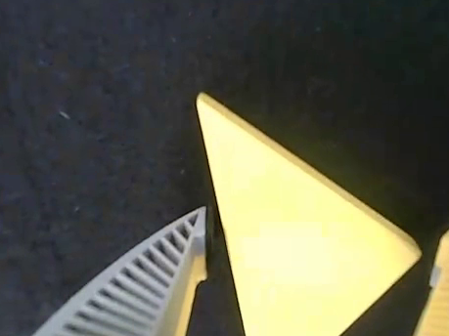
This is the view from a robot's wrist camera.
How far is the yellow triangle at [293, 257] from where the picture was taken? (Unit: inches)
4.5 in
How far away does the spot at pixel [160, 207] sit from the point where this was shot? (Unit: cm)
12.0 cm
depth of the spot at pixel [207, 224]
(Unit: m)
0.115 m
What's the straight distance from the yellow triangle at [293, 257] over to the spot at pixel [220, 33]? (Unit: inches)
2.3 in
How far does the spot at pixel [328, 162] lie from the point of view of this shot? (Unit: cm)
11.4 cm
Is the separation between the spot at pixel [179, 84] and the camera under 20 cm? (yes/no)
Yes
